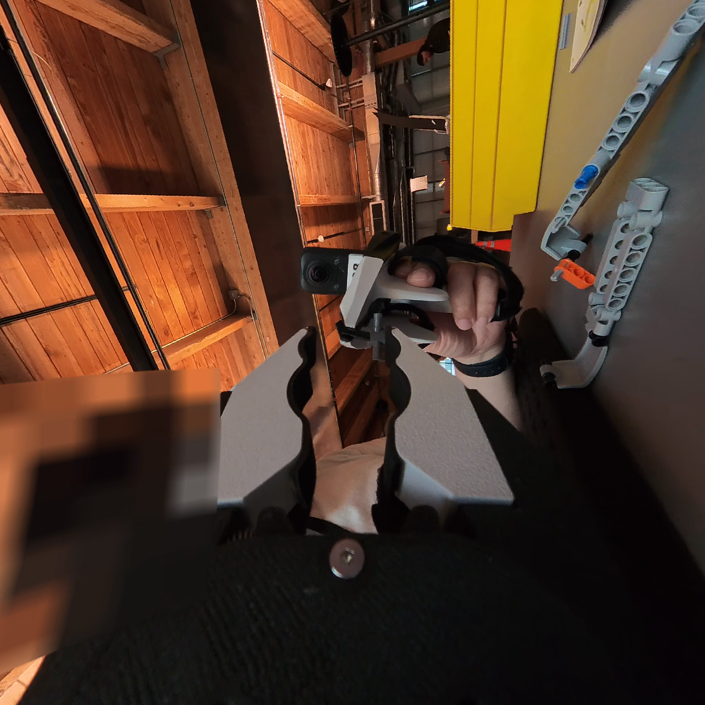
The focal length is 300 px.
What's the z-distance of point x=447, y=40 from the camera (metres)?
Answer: I'd say 3.411 metres.
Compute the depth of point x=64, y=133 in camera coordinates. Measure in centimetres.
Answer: I'd say 170.9 centimetres.
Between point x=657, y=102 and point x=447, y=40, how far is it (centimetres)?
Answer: They're about 488.5 centimetres apart.
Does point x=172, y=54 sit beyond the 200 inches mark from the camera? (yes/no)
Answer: no
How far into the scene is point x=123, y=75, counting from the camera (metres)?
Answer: 2.416 metres, roughly.
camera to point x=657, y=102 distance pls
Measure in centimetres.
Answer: Approximately 12.9 centimetres.
